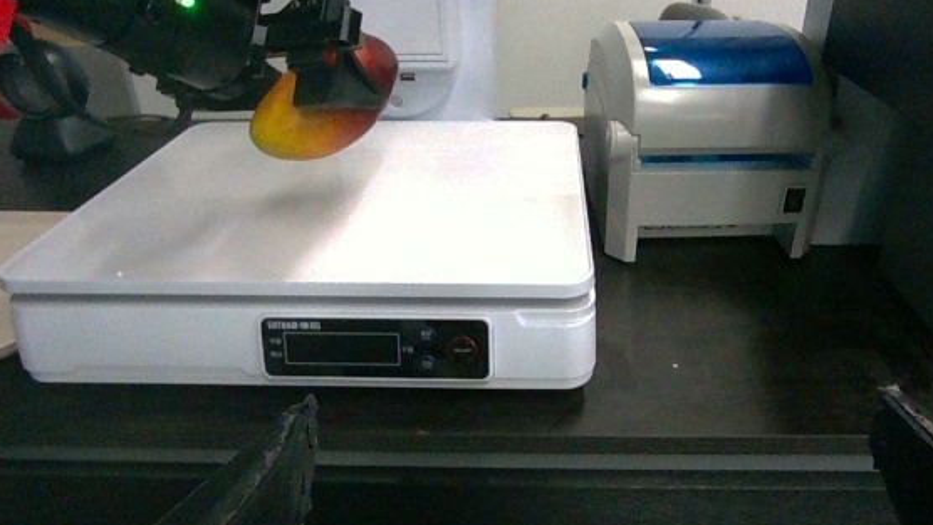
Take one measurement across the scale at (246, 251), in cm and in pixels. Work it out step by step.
Real size ≈ 35.6 cm
Edge pixels: (26, 247), (593, 258)
Size in the image = √((593 - 26)² + (258 - 247)²) = 567 px
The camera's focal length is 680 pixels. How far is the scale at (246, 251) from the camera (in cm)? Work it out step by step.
Depth = focal length · real size / size in the image = 680 · 35.6 / 567 = 42.7 cm
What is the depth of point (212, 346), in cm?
40.0
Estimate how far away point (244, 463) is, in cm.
8.5
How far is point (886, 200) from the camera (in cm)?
55.7
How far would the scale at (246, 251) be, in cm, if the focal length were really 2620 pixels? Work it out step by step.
Depth = focal length · real size / size in the image = 2620 · 35.6 / 567 = 164.5 cm
